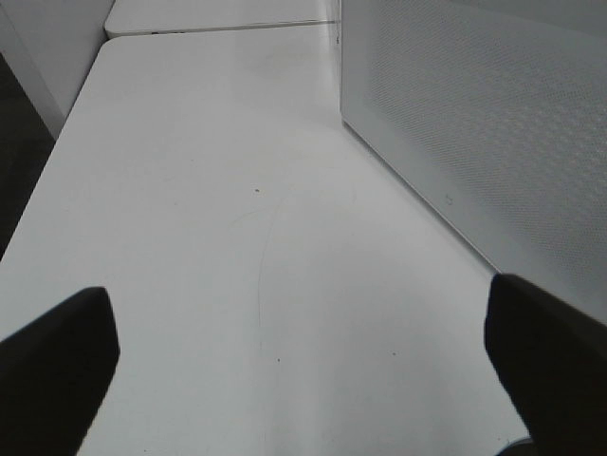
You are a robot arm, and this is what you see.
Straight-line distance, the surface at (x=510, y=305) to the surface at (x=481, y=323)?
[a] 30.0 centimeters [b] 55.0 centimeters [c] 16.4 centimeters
a
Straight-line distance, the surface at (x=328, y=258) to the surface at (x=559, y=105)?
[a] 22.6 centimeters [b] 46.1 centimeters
a
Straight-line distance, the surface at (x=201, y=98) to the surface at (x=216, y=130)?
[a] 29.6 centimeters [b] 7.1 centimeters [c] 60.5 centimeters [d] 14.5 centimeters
b
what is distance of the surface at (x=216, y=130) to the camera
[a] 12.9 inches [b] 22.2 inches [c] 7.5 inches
b
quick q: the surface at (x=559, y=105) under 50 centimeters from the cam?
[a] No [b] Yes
b
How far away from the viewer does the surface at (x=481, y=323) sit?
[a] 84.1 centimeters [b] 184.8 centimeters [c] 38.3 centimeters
c
